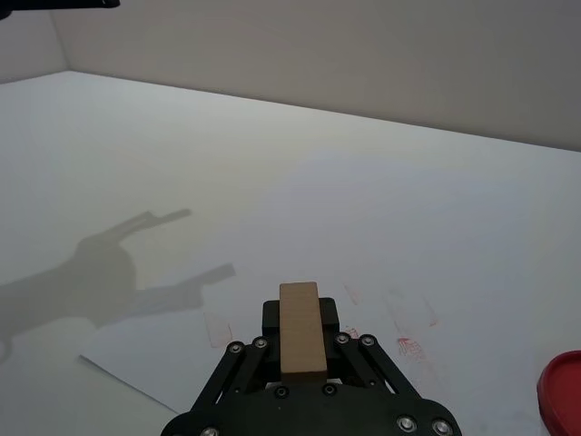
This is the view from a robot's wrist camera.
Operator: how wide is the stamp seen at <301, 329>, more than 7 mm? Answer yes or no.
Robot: Yes
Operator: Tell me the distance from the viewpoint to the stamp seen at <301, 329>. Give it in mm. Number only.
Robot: 146
